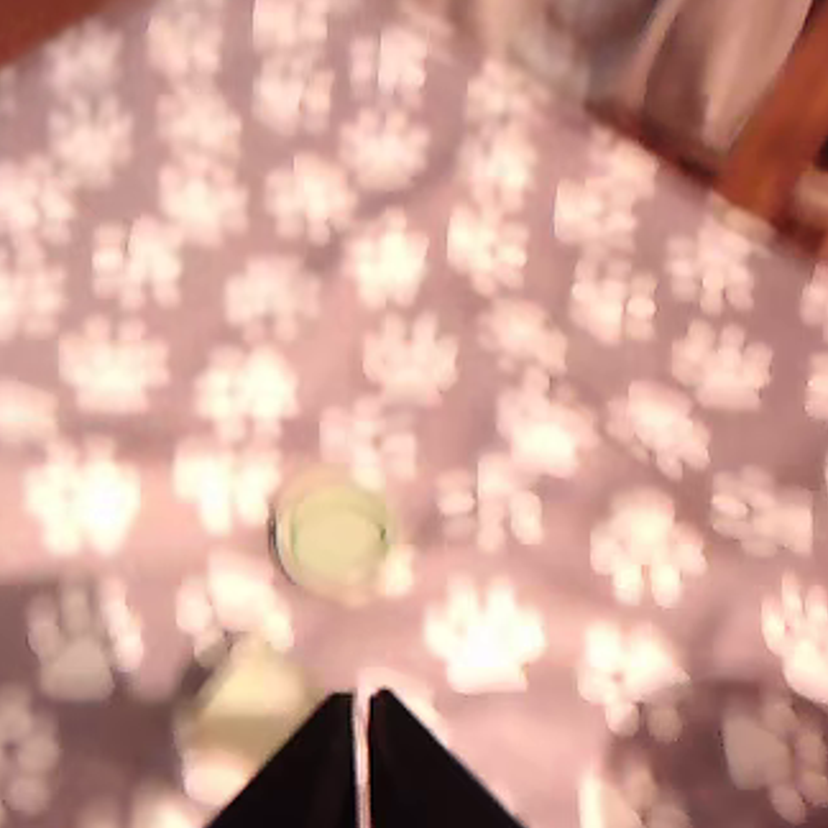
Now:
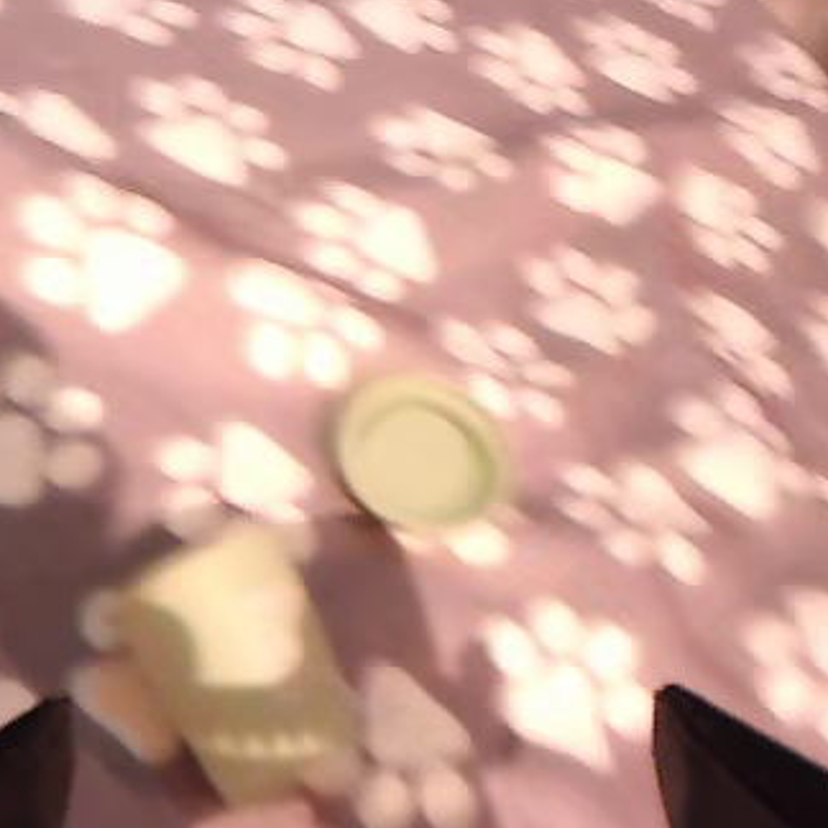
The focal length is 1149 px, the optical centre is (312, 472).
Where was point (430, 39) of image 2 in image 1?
[230, 202]
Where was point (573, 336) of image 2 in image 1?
[407, 402]
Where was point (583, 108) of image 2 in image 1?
[354, 206]
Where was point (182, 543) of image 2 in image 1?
[212, 671]
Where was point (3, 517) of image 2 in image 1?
[101, 704]
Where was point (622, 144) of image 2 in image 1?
[391, 218]
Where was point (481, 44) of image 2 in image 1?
[267, 185]
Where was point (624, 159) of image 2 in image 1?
[397, 236]
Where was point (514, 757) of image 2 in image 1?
[466, 708]
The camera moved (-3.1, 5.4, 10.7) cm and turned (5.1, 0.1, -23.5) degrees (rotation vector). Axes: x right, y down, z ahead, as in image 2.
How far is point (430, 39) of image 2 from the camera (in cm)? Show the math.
Same point in image 1: (230, 202)
Lens distortion: small
Corrected for the turn = (230, 202) rotated by (-5.1, -0.1, 23.5) degrees = (322, 295)
Disparity in y = 295 − 39 = 256 px
Pixels from centre = 295 − 472 = -177 px
Depth = (focal length × move down − pixels from centre × move ahead) ÷ disparity = (1149 × 5.4 − (-177) × 10.7) ÷ 256 = (6204.6 − (-1893.9)) ÷ 256 = 8098.5 ÷ 256 = 31.6 cm
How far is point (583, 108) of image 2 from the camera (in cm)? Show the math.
Same point in image 1: (354, 206)
Lens distortion: small
Corrected for the turn = (354, 206) rotated by (-5.1, -0.1, 23.5) degrees = (432, 347)
Disparity in y = 347 − 108 = 239 px
Pixels from centre = 347 − 472 = -125 px
Depth = (focal length × move down − pixels from centre × move ahead) ÷ disparity = (1149 × 5.4 − (-125) × 10.7) ÷ 239 = (6204.6 − (-1337.5)) ÷ 239 = 7542.1 ÷ 239 = 31.6 cm
